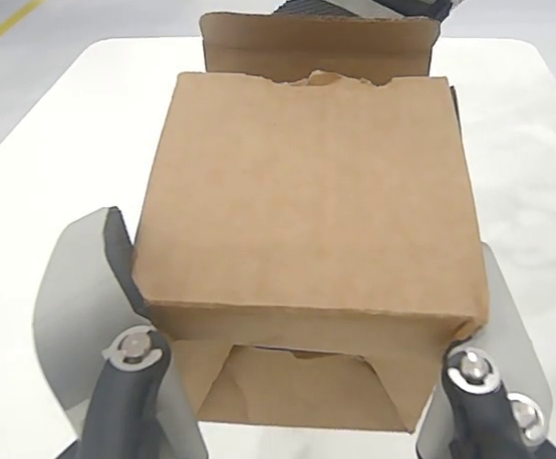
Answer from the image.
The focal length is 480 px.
The carton at (306, 212) has a depth from the camera of 0.114m.
The point at (20, 83) has a depth from the camera of 2.038m.
The point at (274, 232) has a depth from the camera of 0.111m.
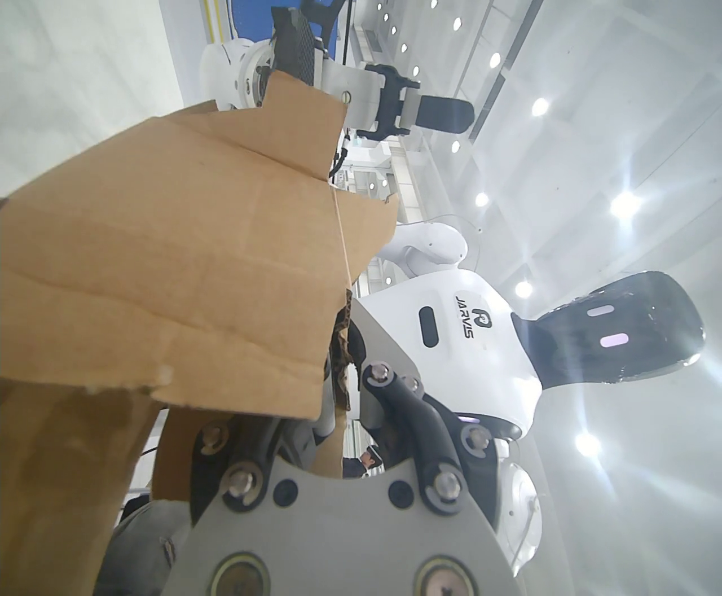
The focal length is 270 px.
The point at (553, 467) has a depth from the camera of 3.588m.
The point at (619, 252) has a depth from the camera of 3.095m.
The point at (449, 202) has a depth from the camera of 5.482m.
